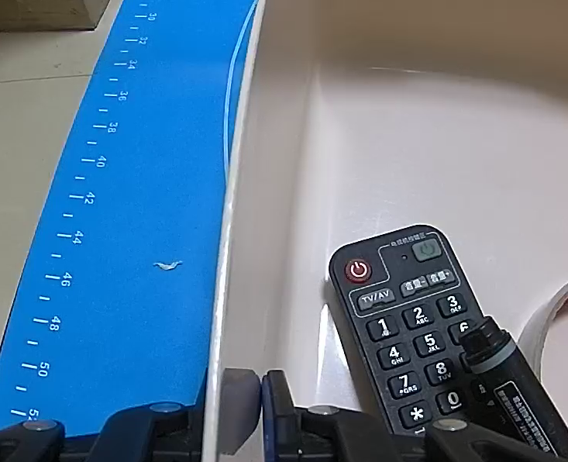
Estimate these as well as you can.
Q: What's the distance to point <162, 329> from the camera position?
A: About 21.6 cm.
Q: What's the distance from my viewpoint to point <565, 202>?
A: About 24.2 cm.
Q: Depth reading at point <457, 20>?
A: About 25.2 cm.
Q: Quick one: depth of point <297, 129>?
A: About 21.9 cm.
Q: Where along the depth axis is point <558, 333>, counting from the camera?
A: About 20.8 cm.
Q: Looking at this photo, what's the depth of point <44, 376>?
A: About 20.6 cm.
Q: For this image, determine the depth of point <479, 373>.
A: About 17.9 cm.
